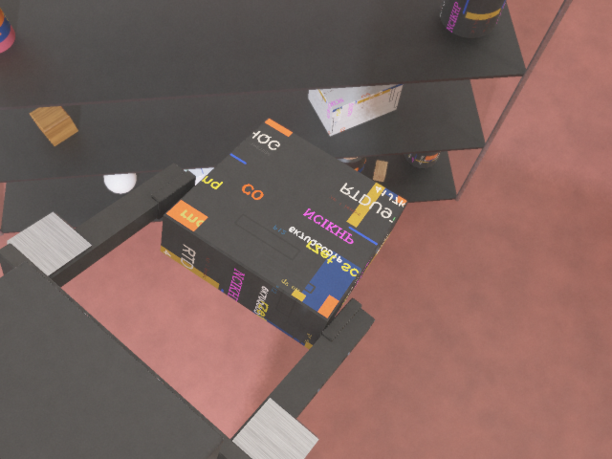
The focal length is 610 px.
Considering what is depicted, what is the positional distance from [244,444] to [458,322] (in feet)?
2.935

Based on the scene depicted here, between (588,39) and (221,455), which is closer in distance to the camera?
(221,455)

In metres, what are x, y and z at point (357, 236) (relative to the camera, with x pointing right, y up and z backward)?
(0.022, -0.003, -0.260)

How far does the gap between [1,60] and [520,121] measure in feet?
3.048

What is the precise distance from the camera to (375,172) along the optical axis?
1.126 metres

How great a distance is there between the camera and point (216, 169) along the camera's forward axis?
264mm

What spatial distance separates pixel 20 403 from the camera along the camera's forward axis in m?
0.176

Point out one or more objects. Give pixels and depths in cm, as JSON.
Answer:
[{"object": "box", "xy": [282, 229], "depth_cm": 25.2}]

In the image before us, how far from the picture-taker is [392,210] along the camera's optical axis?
10.77 inches

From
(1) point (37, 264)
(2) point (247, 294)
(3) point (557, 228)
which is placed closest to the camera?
(1) point (37, 264)

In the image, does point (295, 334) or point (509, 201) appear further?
point (509, 201)

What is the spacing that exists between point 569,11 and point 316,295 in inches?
52.47

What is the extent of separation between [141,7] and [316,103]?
0.297 m

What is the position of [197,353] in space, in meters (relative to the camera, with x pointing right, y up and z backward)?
(-0.182, -0.208, -1.016)

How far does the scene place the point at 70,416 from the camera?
0.177 meters

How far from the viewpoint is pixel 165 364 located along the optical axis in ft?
3.307

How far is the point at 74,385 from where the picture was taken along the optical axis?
18.3 cm

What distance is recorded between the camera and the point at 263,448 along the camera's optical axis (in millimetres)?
203
